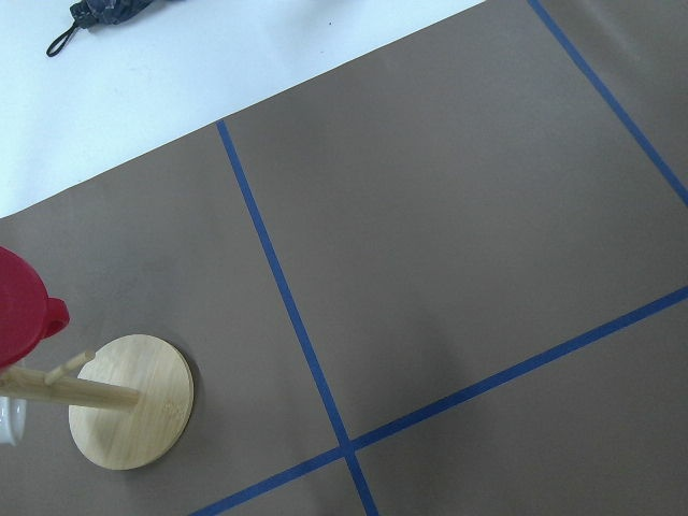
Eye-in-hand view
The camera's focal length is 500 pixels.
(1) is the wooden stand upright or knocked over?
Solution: upright
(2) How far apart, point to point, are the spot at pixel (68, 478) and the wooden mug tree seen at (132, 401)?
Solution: 4.0in
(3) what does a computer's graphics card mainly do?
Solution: renders images for the display
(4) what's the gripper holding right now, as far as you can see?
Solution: nothing that can be seen
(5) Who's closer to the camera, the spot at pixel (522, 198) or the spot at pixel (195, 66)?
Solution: The spot at pixel (522, 198)
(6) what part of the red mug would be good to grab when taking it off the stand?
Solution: handle
